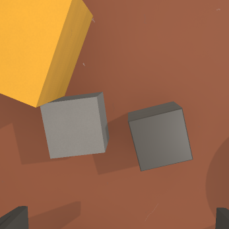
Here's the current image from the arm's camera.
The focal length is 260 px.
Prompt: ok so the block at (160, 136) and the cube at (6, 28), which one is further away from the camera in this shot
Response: The block.

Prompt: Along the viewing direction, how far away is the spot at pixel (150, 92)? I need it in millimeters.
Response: Roughly 163 millimeters.

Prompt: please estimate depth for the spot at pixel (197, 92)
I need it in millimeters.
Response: Roughly 161 millimeters.

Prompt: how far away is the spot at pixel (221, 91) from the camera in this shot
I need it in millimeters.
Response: Roughly 160 millimeters.

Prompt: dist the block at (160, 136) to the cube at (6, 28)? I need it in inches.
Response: Roughly 3.5 inches.

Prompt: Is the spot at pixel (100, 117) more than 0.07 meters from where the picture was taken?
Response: Yes.

